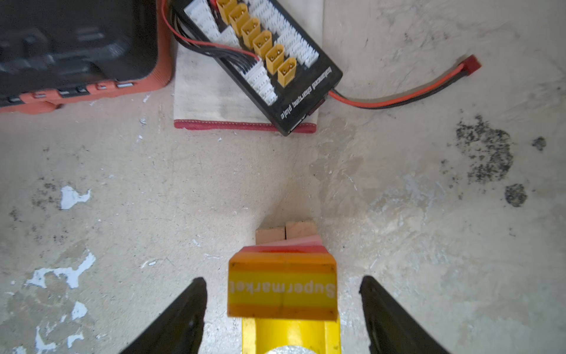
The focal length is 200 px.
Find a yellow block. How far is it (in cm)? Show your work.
Position in the image: (266, 334)
Opposite edges: (242, 336), (340, 336)
Apparent size = 340 - 242 = 98 px
True size ≈ 5.7 cm
Distance from the camera = focal length · true size / apparent size = 200 · 5.7 / 98 = 11.6 cm
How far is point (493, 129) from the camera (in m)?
0.18
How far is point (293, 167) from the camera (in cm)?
18.4
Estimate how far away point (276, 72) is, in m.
0.17
